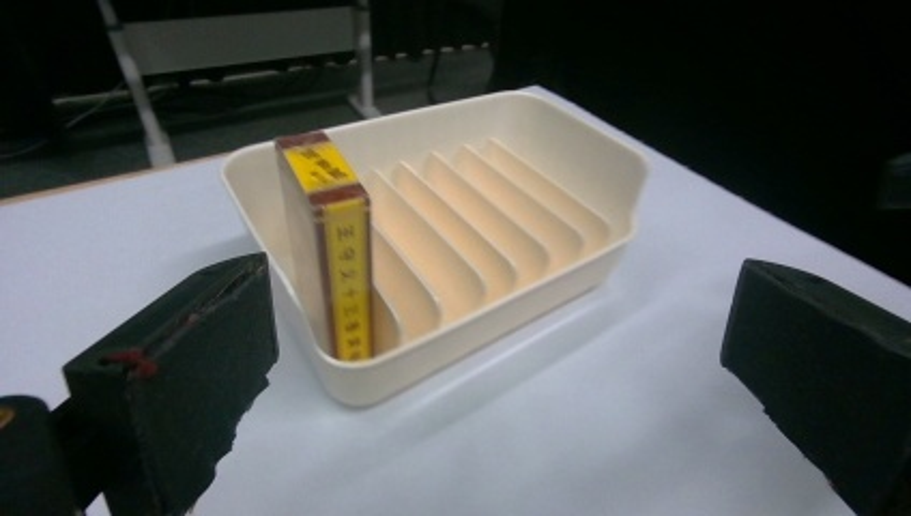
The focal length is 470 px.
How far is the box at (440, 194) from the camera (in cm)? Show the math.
Physical size ≈ 16.0 cm
Edges: (401, 115), (508, 330)
Size in pixels = √((508 − 401)² + (330 − 115)²) = 240 px
Depth = focal length × physical size ÷ size in pixels = 470 × 16.0 ÷ 240 = 31.3 cm
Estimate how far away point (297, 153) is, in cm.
20.3
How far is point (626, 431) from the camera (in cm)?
25.6
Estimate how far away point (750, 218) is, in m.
0.425
